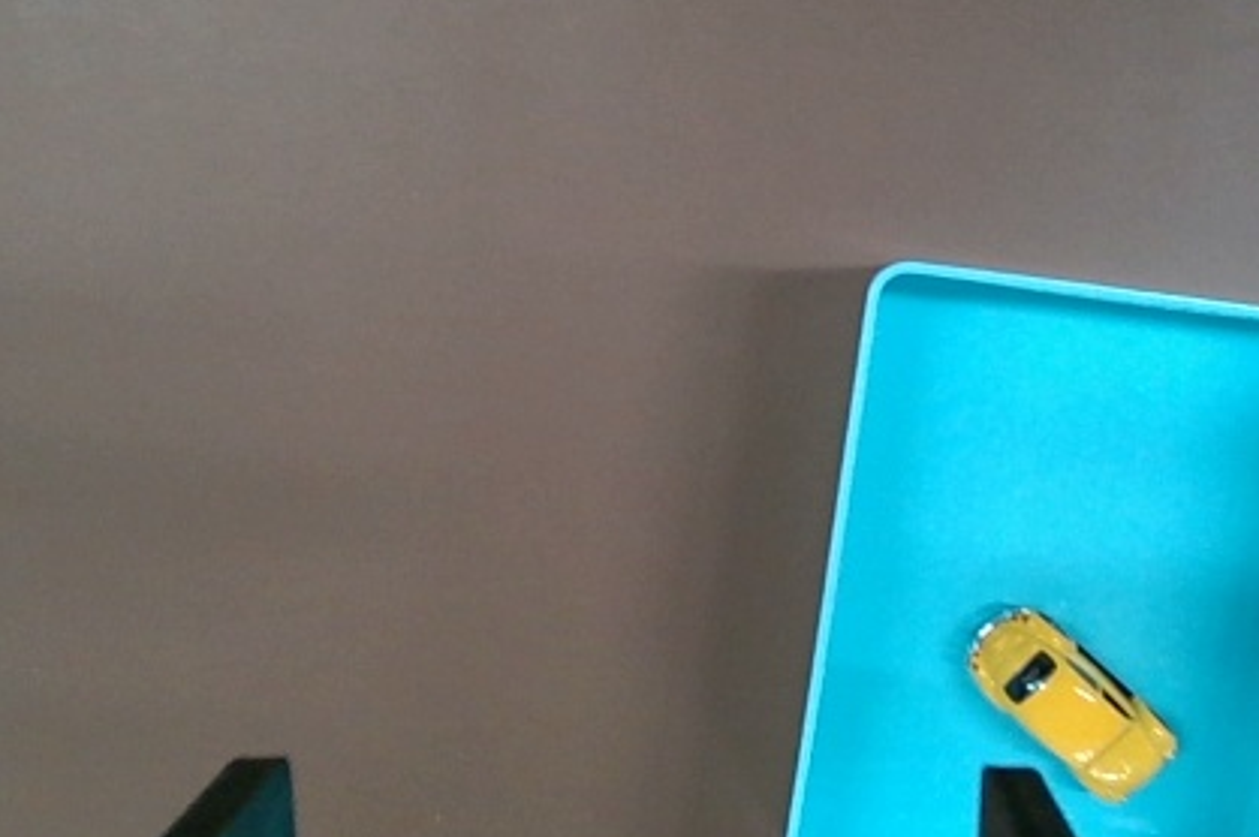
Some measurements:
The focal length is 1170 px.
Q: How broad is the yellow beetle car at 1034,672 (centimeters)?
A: Just about 4.4 centimeters.
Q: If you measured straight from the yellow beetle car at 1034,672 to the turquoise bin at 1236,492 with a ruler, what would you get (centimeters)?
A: Somewhere around 12.6 centimeters.
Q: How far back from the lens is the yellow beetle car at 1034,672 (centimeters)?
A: Estimated at 52.4 centimeters.
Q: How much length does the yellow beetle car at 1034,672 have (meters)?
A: around 0.102 meters
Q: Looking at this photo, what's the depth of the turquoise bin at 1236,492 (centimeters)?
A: I'd estimate 53.6 centimeters.
